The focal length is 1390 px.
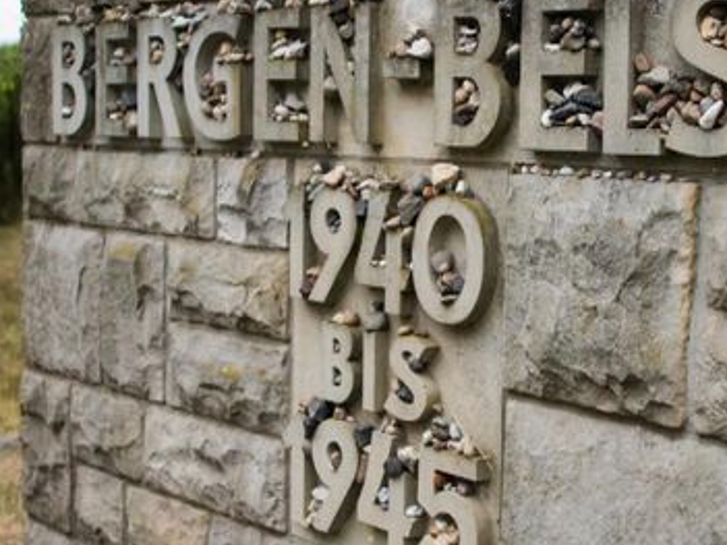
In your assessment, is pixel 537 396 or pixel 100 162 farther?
pixel 100 162

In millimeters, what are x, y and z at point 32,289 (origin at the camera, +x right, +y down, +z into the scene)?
(-1148, 56, 4915)

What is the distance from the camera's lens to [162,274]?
4220 millimetres

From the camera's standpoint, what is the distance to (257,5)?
376 centimetres

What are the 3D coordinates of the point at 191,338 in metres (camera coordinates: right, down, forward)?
(-0.50, 0.19, 4.12)

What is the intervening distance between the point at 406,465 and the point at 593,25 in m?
1.15

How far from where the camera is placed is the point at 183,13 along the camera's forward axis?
407 centimetres

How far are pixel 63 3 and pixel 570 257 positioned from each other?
2441mm

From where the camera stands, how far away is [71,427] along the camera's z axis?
15.4 feet

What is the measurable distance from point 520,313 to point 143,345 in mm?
1635

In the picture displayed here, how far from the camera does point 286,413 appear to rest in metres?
3.77

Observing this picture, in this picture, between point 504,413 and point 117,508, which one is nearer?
point 504,413

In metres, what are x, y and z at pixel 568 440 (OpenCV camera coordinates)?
(0.43, 0.36, 2.94)

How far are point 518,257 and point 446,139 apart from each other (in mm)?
340

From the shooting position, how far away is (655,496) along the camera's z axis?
9.00 ft

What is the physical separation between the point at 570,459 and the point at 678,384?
0.36 meters

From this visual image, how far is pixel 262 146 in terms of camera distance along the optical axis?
3.82 m

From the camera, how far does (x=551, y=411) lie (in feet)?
9.79

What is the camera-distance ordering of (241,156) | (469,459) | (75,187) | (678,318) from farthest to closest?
(75,187) → (241,156) → (469,459) → (678,318)

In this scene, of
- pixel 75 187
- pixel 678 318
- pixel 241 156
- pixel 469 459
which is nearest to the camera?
pixel 678 318

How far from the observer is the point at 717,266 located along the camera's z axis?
2.59m

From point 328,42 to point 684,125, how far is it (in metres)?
1.18

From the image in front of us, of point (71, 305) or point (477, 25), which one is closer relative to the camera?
point (477, 25)
